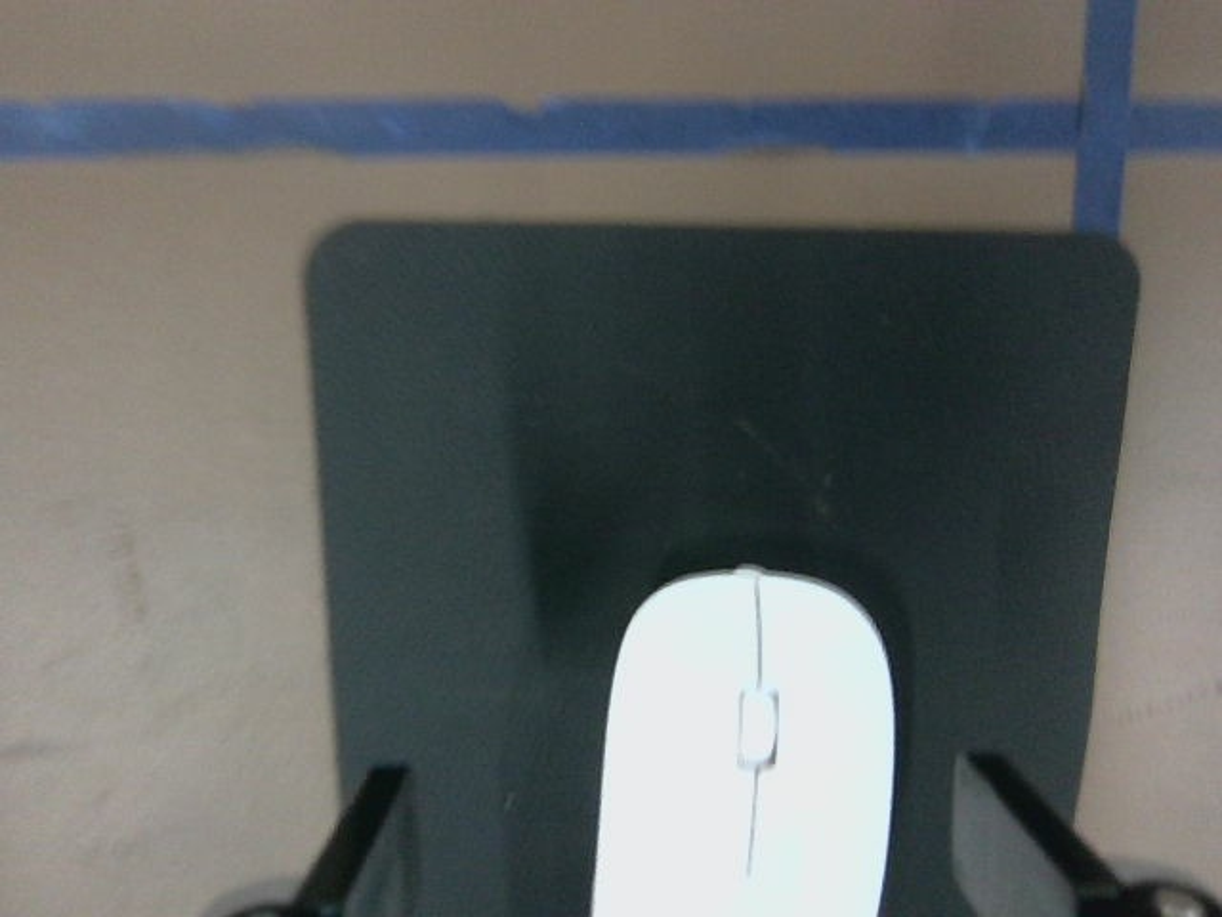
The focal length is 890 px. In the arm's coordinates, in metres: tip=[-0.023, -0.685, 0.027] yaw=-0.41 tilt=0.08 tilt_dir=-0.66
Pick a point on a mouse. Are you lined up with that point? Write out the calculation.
Mouse: at (749, 765)
Going straight down, the gripper lands at: (676, 765)
Offset right in the picture ≈ 0.014 m
Offset up in the picture ≈ -0.002 m
Picture right, in the arm's axes = (cos(yaw), sin(yaw)) = (cos(-0.41), sin(-0.41)) = (0.917, -0.399)
Picture up, in the arm's axes = (-sin(yaw), cos(yaw)) = (0.399, 0.917)
Move = offset right × picture right + offset up × picture up = 0.014 × (0.917, -0.399) + (-0.002) × (0.399, 0.917) = (0.012, -0.007) m
New position = tip + move = (-0.023, -0.685) + (0.012, -0.007) = (-0.011, -0.692) m
Distance to move = √(0.012² + (-0.007)²) = 0.014 m
Lined up (within 0.02 m)? 0.014 < 0.02, so yes
